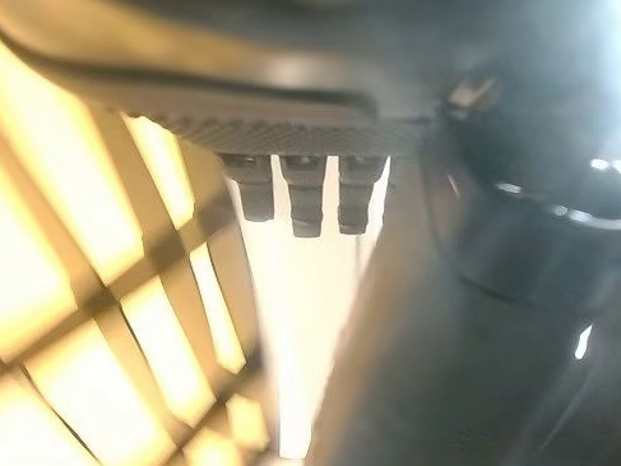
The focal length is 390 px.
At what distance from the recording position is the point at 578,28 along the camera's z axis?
0.06 m

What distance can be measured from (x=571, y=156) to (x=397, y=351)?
1.63 inches

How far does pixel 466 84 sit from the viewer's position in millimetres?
69

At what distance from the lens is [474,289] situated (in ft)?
0.18

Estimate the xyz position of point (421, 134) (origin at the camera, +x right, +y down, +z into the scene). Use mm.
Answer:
(19, -16, 65)

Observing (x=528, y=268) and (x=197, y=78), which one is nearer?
(x=528, y=268)

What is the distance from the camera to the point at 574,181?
0.06 metres

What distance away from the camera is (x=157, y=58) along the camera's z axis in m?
0.07

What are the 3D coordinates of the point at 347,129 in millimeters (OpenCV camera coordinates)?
(6, -17, 67)

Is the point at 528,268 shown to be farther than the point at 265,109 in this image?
No

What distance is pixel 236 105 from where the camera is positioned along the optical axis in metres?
0.07

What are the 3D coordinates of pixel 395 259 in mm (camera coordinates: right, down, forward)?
(13, 4, 59)

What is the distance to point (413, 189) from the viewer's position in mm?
60

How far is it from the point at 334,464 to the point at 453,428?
0.093ft

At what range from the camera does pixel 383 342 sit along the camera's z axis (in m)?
0.06

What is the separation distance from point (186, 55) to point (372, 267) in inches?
1.86

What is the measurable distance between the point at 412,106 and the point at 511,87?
22 mm

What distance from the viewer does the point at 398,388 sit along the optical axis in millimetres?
60

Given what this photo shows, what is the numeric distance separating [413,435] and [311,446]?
2.8 cm
